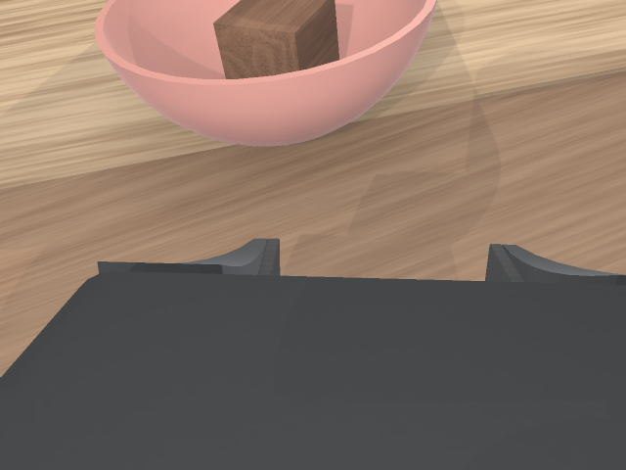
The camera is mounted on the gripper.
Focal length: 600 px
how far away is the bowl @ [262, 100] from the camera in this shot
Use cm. 17.6cm from the camera.
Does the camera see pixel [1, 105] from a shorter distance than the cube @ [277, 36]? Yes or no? No.
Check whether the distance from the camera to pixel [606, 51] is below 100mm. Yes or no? No.
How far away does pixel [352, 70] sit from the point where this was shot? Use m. That's 0.176m.
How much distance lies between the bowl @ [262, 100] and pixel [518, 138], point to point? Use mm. I get 98mm.
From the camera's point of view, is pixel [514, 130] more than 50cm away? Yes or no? No.
